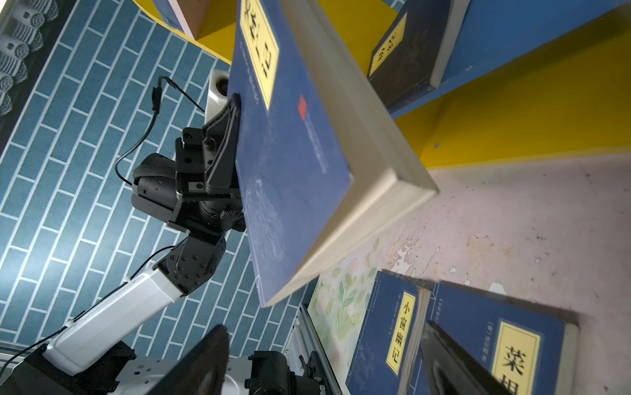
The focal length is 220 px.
Which side, left or right, should the arm veer to avoid clipping the navy book at pixel (520, 342)? left
To slide the navy book at pixel (520, 342) horizontally in the image until it touches the top book at pixel (334, 176), which way does the navy book at pixel (520, 342) move, right or left? left
If the lens is focused on the top book at pixel (334, 176), should I tell the photographer to turn the focus nearer or farther to sharpen the navy book at pixel (520, 342)? farther
